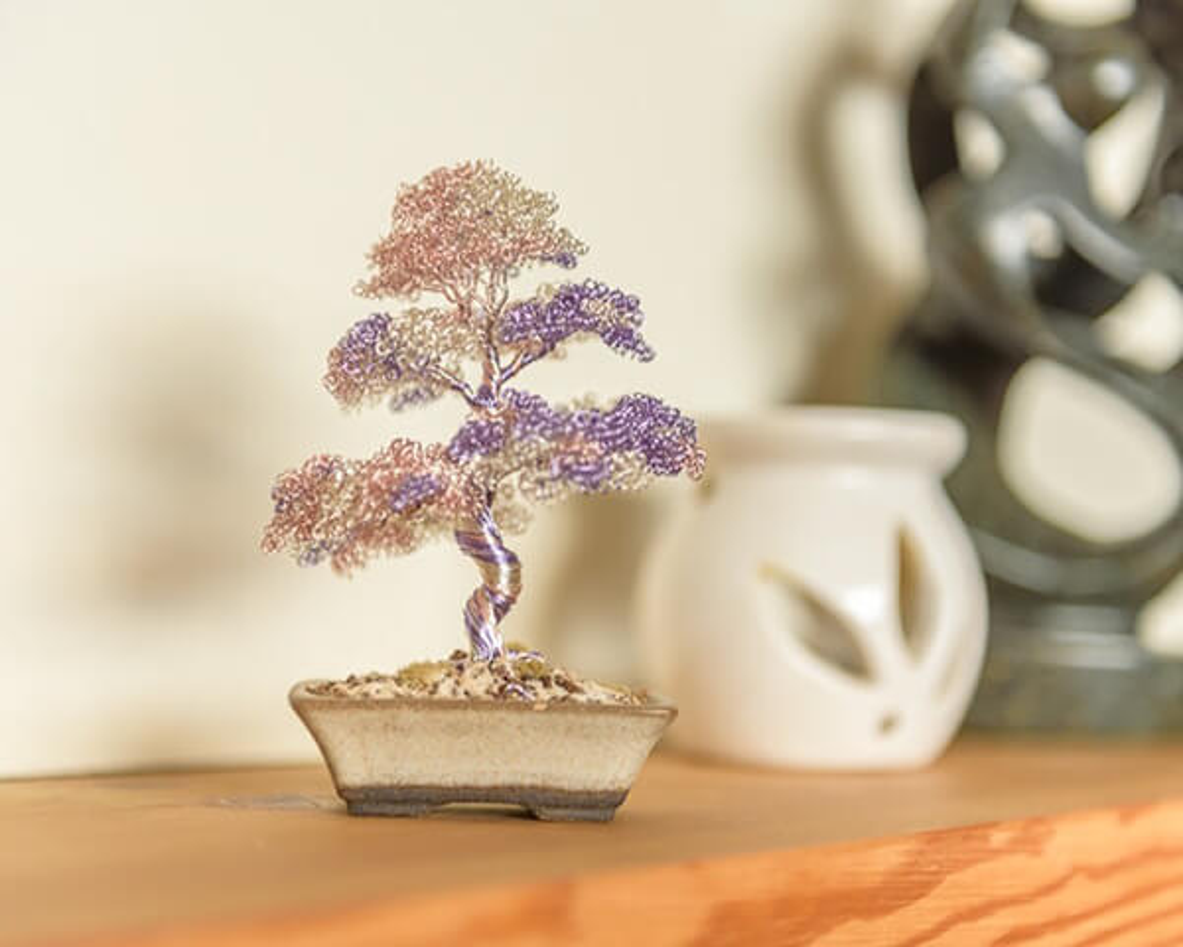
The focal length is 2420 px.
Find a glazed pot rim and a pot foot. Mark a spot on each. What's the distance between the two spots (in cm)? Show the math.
Glazed pot rim: at (474, 703), depth ≈ 48.0 cm
Pot foot: at (574, 813), depth ≈ 49.0 cm
Offset in the image plane ≈ 3.1 cm
Depth offset = 49.0 - 48.0 = 1.0 cm
Distance = √(offset in the image plane² + depth offset²) = √(3.1² + 1.0²) = 3.3 cm
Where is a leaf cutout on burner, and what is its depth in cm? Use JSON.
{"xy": [913, 594], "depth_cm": 65.3}
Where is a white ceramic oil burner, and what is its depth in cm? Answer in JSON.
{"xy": [819, 592], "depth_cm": 62.7}
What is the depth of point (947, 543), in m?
0.65
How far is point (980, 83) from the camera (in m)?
0.71
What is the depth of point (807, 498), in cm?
64.0
